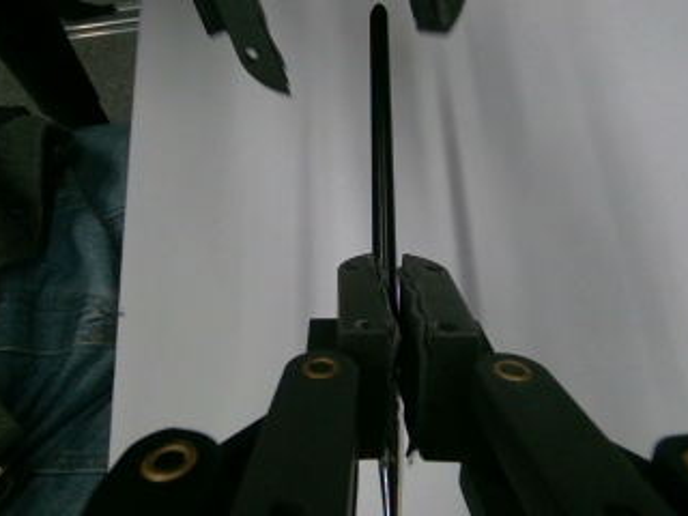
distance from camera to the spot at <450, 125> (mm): 224
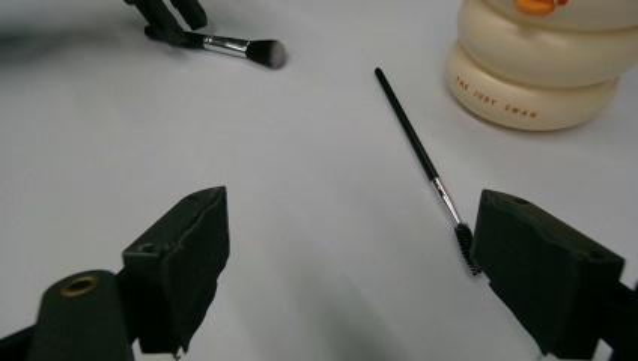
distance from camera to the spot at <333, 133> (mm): 218
